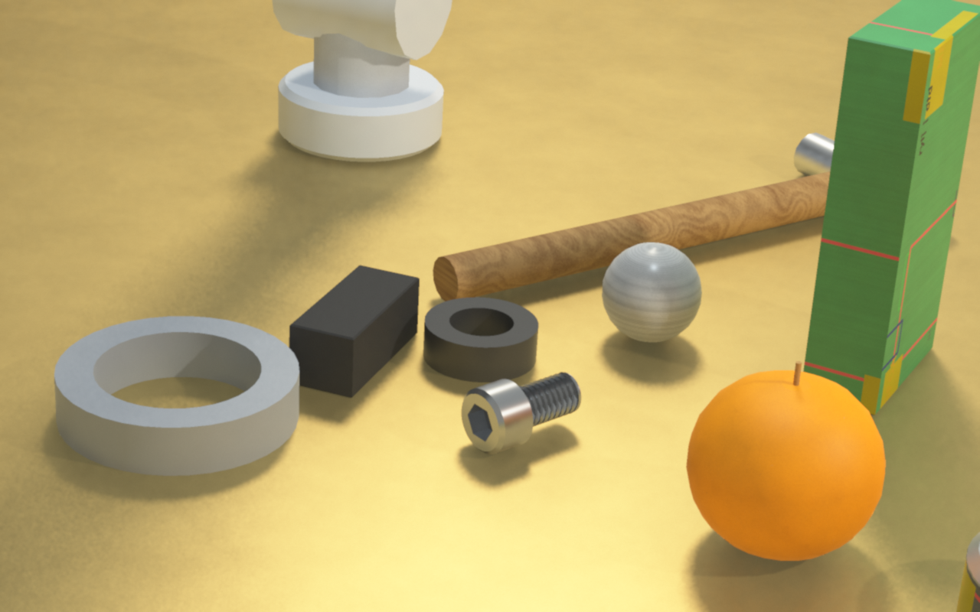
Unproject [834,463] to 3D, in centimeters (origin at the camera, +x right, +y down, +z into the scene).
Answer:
(13.7, 6.3, 79.2)

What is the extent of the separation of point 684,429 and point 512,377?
9.1 cm

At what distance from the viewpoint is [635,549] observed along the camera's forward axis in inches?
32.87

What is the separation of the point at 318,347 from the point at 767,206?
1.048 feet

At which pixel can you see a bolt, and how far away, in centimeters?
[516, 410], 88.9 centimeters

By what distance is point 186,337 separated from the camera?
94.4 centimetres

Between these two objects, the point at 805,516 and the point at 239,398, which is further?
the point at 239,398

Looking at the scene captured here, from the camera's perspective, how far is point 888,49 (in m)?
0.89

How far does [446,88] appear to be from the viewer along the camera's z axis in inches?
53.09

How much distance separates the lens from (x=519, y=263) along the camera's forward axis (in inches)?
41.21

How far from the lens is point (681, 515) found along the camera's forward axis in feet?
2.83

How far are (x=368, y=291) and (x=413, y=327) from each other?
36mm

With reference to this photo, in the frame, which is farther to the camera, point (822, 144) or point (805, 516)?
point (822, 144)

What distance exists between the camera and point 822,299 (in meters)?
0.94

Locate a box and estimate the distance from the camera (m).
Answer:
(355, 330), 0.936 m

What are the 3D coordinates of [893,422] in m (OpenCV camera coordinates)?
(0.192, 0.056, 0.949)

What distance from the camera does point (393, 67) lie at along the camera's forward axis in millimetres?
1219

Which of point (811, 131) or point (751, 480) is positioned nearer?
point (751, 480)

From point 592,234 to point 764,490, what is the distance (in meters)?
0.31
